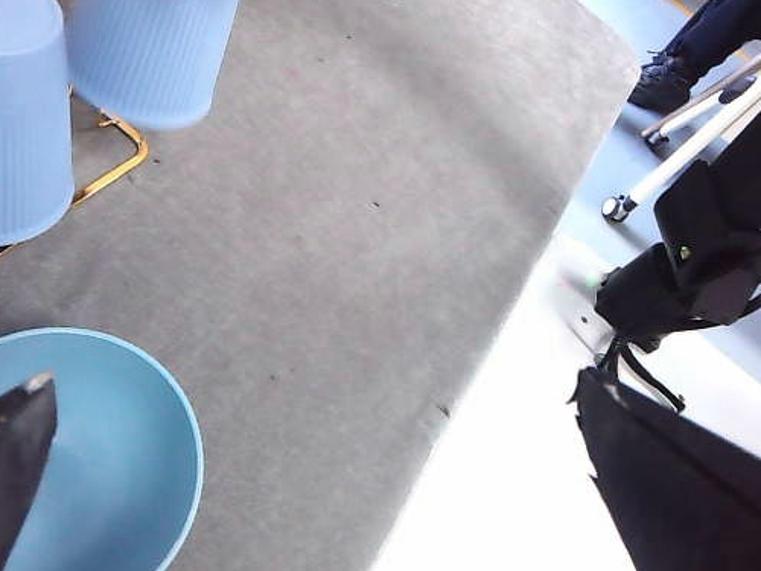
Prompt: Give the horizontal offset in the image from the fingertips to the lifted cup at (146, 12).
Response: Left: 8.2 centimeters

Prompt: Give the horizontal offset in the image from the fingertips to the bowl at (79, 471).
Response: Left: 11.2 centimeters

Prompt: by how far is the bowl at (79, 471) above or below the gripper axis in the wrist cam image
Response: Down: 15.0 centimeters

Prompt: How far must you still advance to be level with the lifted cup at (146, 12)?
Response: 23.9 centimeters

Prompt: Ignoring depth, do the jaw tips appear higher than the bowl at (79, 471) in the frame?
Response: Yes

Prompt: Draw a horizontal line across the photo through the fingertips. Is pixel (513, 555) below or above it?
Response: Below

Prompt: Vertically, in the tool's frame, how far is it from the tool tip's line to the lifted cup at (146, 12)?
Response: Up: 5.1 centimeters

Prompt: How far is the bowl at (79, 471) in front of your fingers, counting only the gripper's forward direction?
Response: 15.9 centimeters

